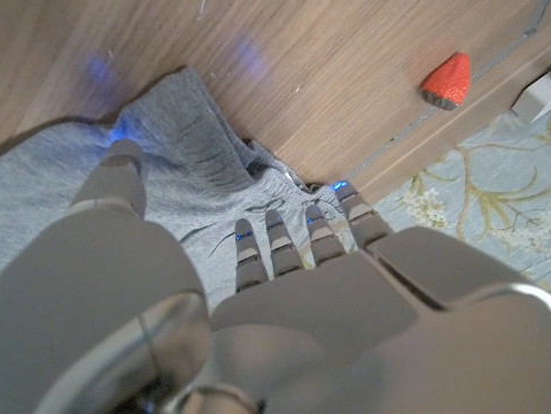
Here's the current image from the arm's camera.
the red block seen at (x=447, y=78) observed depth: 27.5 cm.
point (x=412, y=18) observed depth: 21.0 cm.
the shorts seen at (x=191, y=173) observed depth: 20.1 cm.
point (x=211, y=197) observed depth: 23.5 cm.
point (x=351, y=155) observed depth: 35.3 cm.
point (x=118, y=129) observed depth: 15.3 cm.
